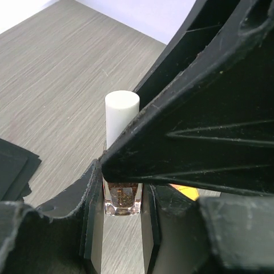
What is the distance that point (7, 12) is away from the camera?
2.063 feet

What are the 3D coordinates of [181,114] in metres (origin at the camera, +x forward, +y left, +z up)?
(0.075, -0.015, 0.007)

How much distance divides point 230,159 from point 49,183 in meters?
0.396

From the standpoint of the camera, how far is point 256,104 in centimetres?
7.0

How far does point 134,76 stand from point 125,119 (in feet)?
1.777

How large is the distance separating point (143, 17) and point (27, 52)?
1.268 ft

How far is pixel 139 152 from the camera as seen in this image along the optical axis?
3.41 inches

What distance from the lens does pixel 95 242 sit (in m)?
0.094

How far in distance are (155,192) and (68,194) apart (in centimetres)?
3.5

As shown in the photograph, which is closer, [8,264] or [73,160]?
[8,264]

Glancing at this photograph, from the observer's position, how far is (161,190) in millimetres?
93

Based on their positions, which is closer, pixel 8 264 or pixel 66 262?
pixel 8 264

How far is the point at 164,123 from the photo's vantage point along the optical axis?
7.7cm

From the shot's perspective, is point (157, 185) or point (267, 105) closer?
point (267, 105)

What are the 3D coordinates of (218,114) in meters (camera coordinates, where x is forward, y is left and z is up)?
(0.073, -0.026, 0.007)

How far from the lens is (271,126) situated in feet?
0.244

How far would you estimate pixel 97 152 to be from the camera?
47.1 cm

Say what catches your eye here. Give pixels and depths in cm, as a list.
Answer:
- white cap (122, 114): 9.5 cm
